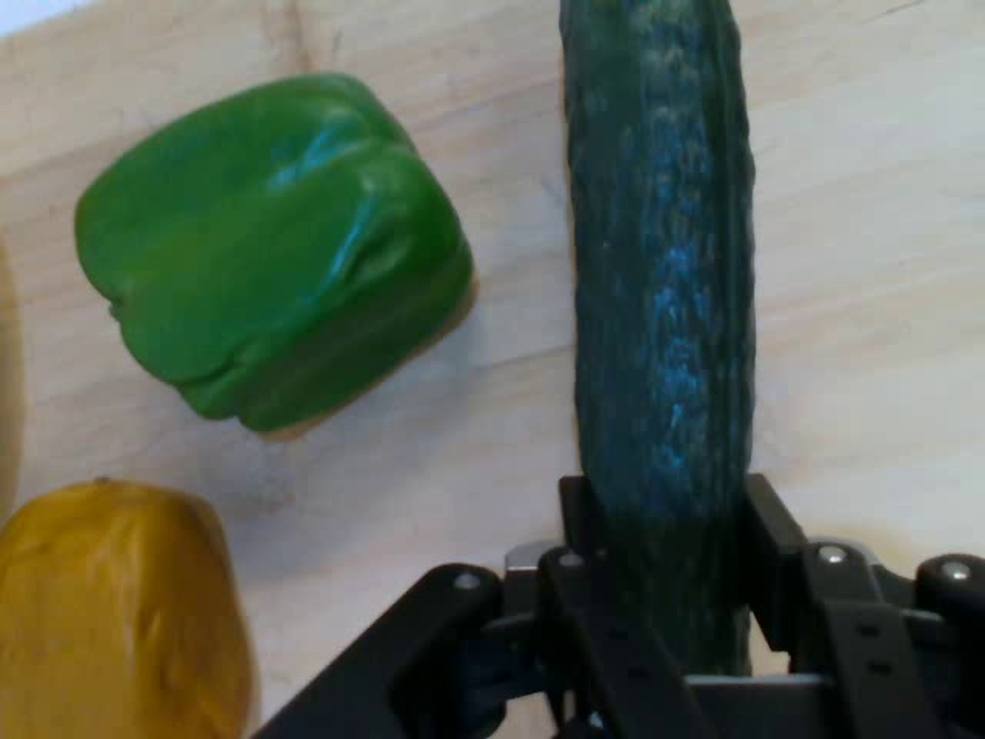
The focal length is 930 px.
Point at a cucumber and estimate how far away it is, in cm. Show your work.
Location: (654, 93)
Edges: (578, 340), (753, 333)
Size in the image = √((753 - 578)² + (340 - 333)²) = 175 px
Real size ≈ 3.1 cm
Distance = focal length · real size / size in the image = 930 · 3.1 / 175 = 16.5 cm
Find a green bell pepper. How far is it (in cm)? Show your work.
Location: (274, 247)
Edges: (128, 346), (420, 159)
Size in the image = √((420 - 128)² + (346 - 159)²) = 347 px
Real size ≈ 7.6 cm
Distance = focal length · real size / size in the image = 930 · 7.6 / 347 = 20.4 cm
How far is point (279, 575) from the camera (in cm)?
26.3
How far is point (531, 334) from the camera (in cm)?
25.2
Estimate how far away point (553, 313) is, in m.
0.25
